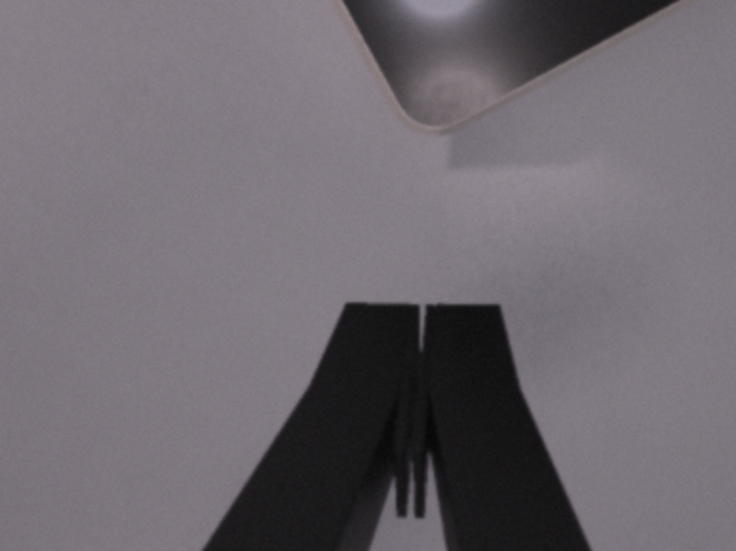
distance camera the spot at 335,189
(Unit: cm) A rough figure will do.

17

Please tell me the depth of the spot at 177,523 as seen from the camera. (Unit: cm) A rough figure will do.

19

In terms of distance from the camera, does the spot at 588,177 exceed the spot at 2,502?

No

